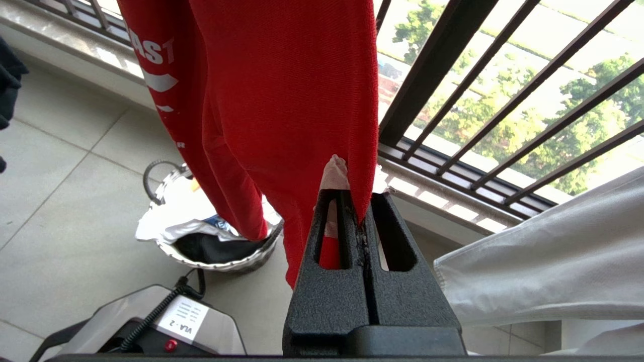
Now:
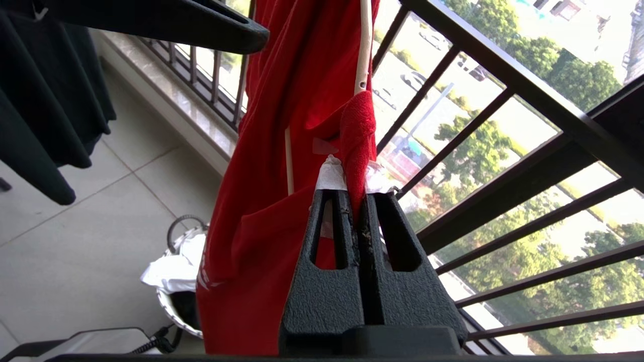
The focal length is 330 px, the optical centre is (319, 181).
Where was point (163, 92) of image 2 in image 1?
[78, 51]
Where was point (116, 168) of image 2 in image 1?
[70, 152]
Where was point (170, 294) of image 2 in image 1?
[173, 244]
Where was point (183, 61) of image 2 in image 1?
[84, 8]
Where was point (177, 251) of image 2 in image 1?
[162, 201]
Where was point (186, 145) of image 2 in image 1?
[133, 105]
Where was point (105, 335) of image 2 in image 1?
[126, 301]
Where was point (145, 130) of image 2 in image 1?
[83, 105]
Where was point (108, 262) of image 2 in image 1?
[104, 244]
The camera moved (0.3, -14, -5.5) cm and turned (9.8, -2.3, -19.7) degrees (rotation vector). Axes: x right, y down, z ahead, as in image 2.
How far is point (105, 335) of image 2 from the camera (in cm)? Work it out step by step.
Match in image 1: (126, 301)
Lens distortion: small
Without the rotation = (126, 301) rotated by (-9.8, 2.3, 19.7) degrees = (93, 289)
Parallax in y = 289 - 335 = -46 px
Pixels from centre = 289 - 181 = 108 px
Depth = (focal length * move down - pixels from centre * move ahead) / parallax = (330 * (-14) - 108 * (-5.5)) / (-46) = (-4620 - (-594)) / (-46) = -4026 / (-46) = 87.5 cm
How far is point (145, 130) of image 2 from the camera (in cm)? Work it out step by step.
Match in image 1: (83, 105)
Lens distortion: small
Without the rotation = (83, 105) rotated by (-9.8, 2.3, 19.7) degrees = (139, 96)
Parallax in y = 96 - 130 = -34 px
Pixels from centre = 96 - 181 = -85 px
Depth = (focal length * move down - pixels from centre * move ahead) / parallax = (330 * (-14) - (-85) * (-5.5)) / (-34) = (-4620 - 467.5) / (-34) = -5087.5 / (-34) = 149.6 cm
